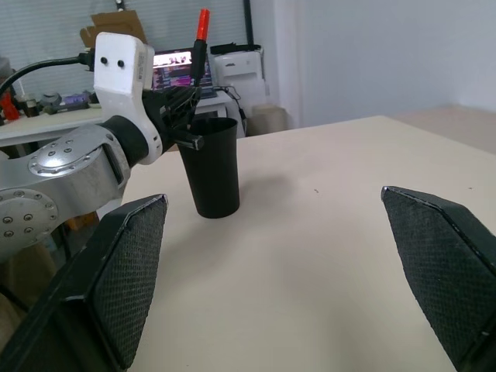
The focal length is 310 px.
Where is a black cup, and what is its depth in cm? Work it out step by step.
Position in the image: (209, 191)
Opposite edges: (186, 169), (236, 167)
Size in pixels = √((236 - 186)² + (169 - 167)²) = 50 px
Real size ≈ 6.0 cm
Depth = focal length × real size / size in pixels = 310 × 6.0 / 50 = 37.2 cm
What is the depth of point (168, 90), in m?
0.320
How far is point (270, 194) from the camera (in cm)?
42.9
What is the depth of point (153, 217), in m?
0.088
